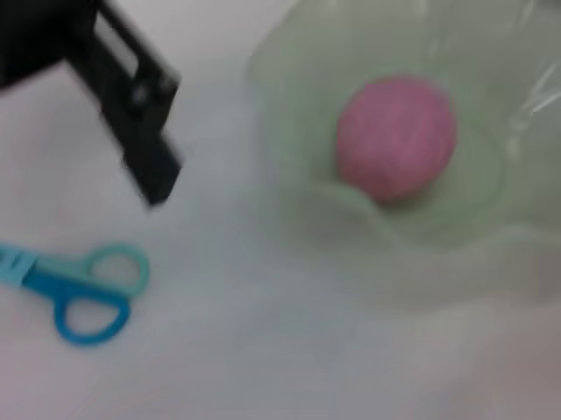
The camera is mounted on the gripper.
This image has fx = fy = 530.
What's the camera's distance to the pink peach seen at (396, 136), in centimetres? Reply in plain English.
I'd say 26.1 cm.
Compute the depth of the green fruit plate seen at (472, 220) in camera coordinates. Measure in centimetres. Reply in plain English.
Roughly 29.9 cm.
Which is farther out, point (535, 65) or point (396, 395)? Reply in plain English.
The more distant is point (535, 65).
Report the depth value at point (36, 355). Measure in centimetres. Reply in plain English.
That's 24.3 cm.
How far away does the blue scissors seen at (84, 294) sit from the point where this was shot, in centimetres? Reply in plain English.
I'd say 25.8 cm.
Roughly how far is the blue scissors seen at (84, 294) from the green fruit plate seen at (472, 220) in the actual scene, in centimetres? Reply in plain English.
Looks like 20.9 cm.
